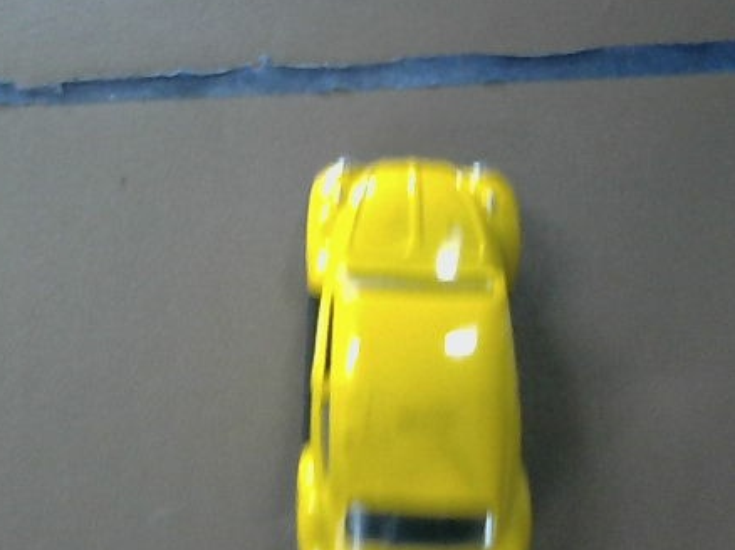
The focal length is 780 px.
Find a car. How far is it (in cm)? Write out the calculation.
Position in the image: (413, 493)
Opposite edges: (307, 388), (517, 388)
Apparent size = 517 - 307 = 210 px
Real size: about 4.2 cm
Distance from the camera = focal length * real size / apparent size = 780 * 4.2 / 210 = 15.6 cm
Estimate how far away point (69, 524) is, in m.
0.173
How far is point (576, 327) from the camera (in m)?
0.184
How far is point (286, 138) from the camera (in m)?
0.202
